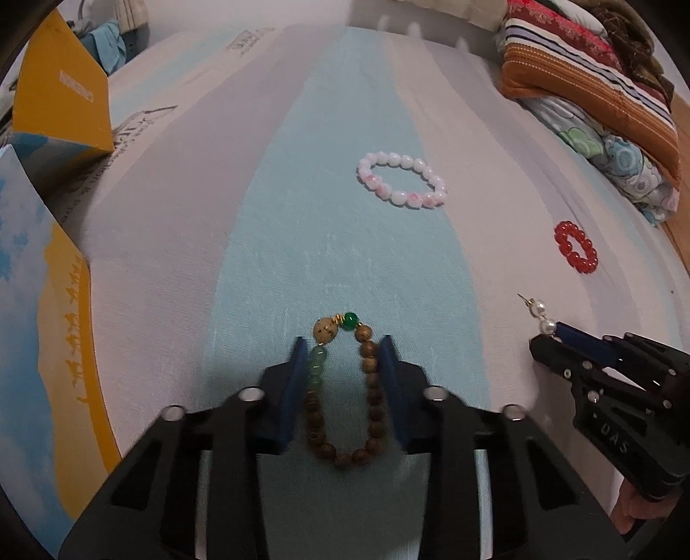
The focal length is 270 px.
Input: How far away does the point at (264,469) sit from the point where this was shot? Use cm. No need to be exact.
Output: about 9 centimeters
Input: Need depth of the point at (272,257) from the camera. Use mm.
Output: about 152 millimeters
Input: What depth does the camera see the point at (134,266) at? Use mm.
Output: about 138 millimeters
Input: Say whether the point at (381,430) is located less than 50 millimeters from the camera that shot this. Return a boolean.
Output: false
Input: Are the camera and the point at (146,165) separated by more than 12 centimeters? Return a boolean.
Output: true
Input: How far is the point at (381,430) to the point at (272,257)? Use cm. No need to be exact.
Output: about 11 centimeters
